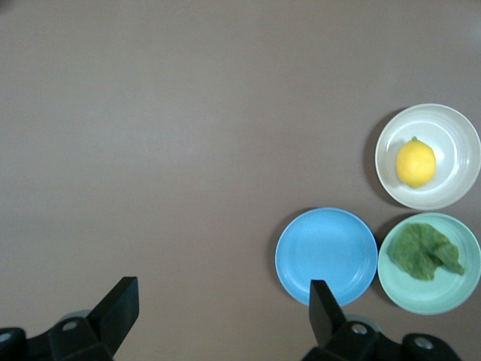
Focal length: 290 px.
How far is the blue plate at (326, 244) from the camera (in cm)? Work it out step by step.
Real span ≈ 19.5 cm
Opposite edges: (275, 255), (376, 257)
Span in pixels = √((376 - 275)² + (257 - 255)²) = 101 px
Distance from the camera = focal length · real span / span in pixels = 290 · 19.5 / 101 = 56.0 cm
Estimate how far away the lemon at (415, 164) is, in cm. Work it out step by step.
Real span ≈ 7.5 cm
Opposite edges: (404, 183), (427, 145)
Span in pixels = √((427 - 404)² + (183 - 145)²) = 44 px
Distance from the camera = focal length · real span / span in pixels = 290 · 7.5 / 44 = 49.4 cm
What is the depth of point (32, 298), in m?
0.607
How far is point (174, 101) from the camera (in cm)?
57.1
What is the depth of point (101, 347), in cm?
9.2
